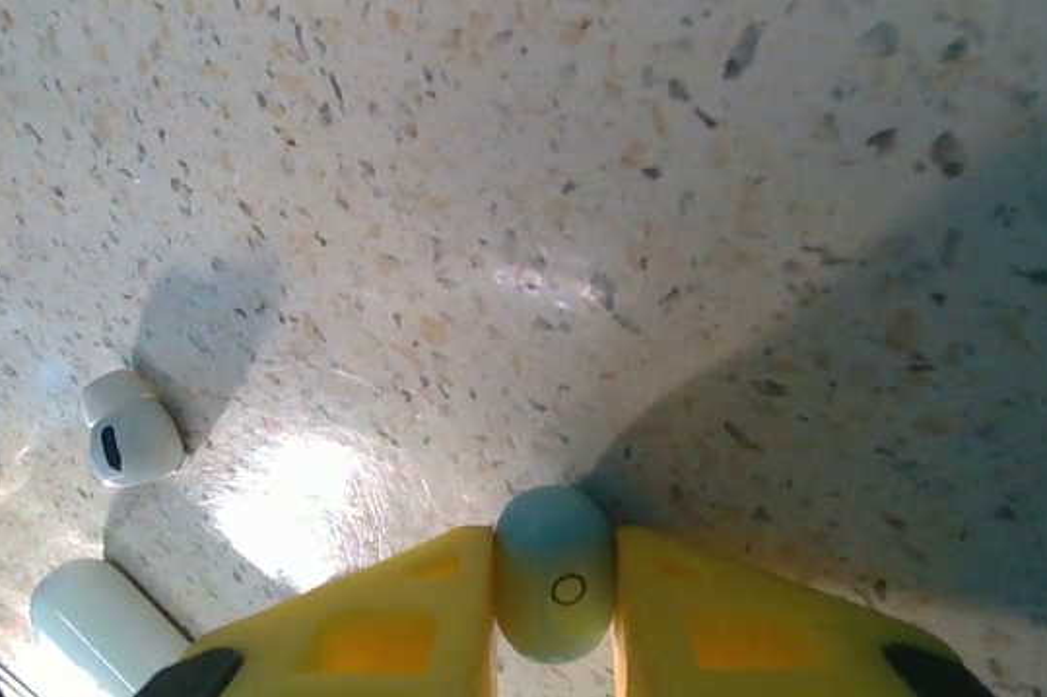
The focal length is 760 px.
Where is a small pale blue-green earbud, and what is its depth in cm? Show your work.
Location: (554, 560)
Edge pixels: (554, 486), (554, 663)
Apparent size = 663 - 486 = 177 px
Actual size ~ 2.0 cm
Distance from the camera = focal length * actual size / apparent size = 760 * 2.0 / 177 = 8.6 cm
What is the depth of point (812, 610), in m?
0.07
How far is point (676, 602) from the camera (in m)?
0.07
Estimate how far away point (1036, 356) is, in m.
0.06
